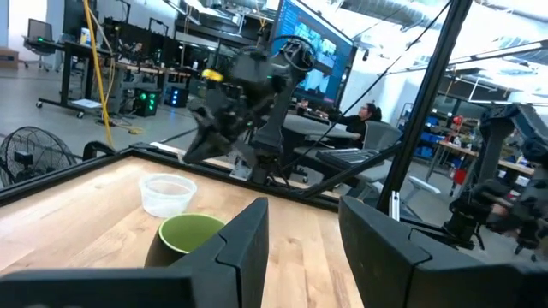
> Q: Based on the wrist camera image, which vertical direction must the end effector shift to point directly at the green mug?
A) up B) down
B
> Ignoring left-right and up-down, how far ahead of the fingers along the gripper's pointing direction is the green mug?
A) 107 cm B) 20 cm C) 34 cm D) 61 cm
B
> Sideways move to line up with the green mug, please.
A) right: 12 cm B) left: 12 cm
B
